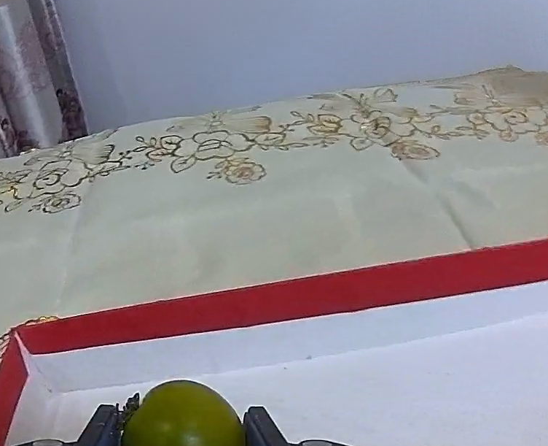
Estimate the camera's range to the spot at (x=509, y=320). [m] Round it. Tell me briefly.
Close to 0.21m.

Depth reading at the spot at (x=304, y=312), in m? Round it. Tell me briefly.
It's about 0.20m away.

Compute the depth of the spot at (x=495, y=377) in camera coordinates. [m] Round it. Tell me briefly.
It's about 0.19m away.

